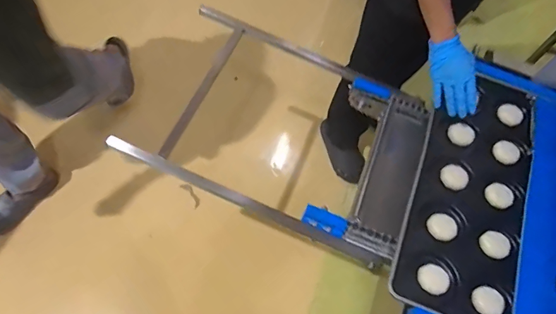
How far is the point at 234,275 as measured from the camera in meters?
1.46

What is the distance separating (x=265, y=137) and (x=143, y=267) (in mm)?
704

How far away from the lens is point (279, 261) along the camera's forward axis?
146.9cm

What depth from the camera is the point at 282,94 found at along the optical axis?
5.784 ft

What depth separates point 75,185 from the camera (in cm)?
149.4

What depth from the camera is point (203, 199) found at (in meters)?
1.52

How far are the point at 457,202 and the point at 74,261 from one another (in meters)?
1.29

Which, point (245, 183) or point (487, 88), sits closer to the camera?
point (487, 88)

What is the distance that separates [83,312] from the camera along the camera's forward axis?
1.41 m

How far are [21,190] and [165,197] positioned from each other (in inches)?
18.72

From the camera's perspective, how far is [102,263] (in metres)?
1.46

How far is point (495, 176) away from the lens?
902mm

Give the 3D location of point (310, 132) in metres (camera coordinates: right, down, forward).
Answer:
(0.134, -0.100, 1.676)

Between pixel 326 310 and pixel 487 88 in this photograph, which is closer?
pixel 487 88

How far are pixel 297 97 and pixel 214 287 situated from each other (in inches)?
33.11

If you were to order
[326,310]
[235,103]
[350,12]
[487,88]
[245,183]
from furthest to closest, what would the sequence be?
[350,12] > [235,103] > [245,183] > [326,310] > [487,88]

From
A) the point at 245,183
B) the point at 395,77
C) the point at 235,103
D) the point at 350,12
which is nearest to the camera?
the point at 395,77

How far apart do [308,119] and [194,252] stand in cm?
70.0

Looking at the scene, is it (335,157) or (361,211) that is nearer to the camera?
(361,211)

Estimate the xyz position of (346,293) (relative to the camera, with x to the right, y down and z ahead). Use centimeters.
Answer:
(23.6, 46.9, 139.4)

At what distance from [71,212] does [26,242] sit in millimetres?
175

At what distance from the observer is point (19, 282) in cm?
139.4

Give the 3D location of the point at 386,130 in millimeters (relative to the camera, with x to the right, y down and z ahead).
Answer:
(253, -63, 953)
